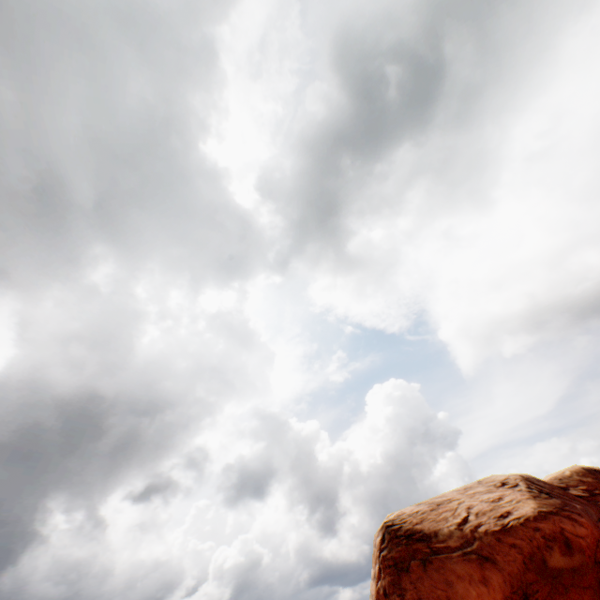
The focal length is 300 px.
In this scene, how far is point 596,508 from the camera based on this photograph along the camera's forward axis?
52.9ft

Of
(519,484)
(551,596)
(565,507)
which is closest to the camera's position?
(551,596)

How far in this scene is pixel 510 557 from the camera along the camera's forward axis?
12.1 metres

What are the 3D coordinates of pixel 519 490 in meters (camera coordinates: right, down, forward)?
(11.44, 9.93, 15.62)

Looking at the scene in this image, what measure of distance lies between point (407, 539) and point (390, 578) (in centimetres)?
177

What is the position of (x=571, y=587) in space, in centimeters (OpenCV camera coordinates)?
(1065, 1128, 1177)

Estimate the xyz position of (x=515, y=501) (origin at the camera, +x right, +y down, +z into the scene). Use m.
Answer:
(10.56, 9.87, 14.73)

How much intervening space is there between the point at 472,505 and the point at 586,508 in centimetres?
581

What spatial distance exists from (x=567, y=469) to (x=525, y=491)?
8546 mm

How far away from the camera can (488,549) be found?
41.3ft

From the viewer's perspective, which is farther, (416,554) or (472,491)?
(472,491)

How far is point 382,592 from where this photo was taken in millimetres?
14055

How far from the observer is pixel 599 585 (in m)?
12.0

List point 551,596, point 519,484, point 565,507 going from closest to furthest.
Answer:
point 551,596 → point 565,507 → point 519,484

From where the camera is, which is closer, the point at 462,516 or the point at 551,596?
the point at 551,596

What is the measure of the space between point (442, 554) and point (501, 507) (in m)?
3.81

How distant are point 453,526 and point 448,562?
5.63ft

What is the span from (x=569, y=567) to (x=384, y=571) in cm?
744

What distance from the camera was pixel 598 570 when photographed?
40.4ft

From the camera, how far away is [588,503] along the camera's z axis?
16.5m

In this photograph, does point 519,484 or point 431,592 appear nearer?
point 431,592

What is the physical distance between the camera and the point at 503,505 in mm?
14461

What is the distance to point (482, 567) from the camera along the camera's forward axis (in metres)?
12.2
